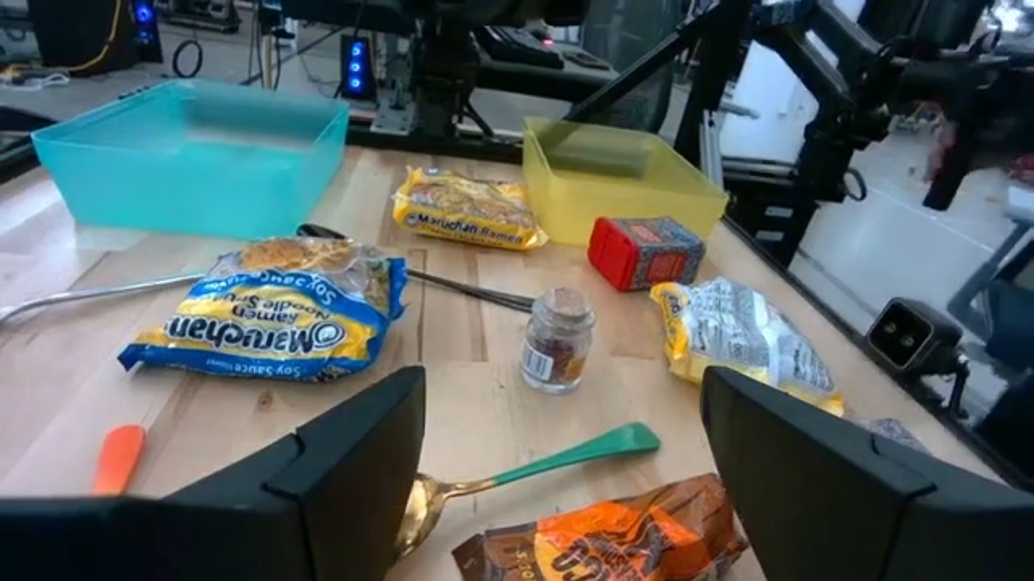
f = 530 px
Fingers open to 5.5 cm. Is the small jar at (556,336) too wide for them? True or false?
false

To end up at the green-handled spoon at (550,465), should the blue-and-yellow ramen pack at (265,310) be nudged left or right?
right

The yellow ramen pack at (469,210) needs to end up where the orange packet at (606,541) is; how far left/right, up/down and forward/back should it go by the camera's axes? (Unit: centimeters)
right 8.4, then down 18.3, then back 24.6

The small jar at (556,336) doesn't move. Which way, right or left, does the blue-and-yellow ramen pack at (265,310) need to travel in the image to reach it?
right

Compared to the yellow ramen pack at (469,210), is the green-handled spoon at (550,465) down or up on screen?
down

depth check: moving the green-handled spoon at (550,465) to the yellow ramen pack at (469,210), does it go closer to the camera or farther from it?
farther

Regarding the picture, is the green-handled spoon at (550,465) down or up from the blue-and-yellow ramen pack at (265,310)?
down

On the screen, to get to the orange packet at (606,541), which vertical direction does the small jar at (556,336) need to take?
down

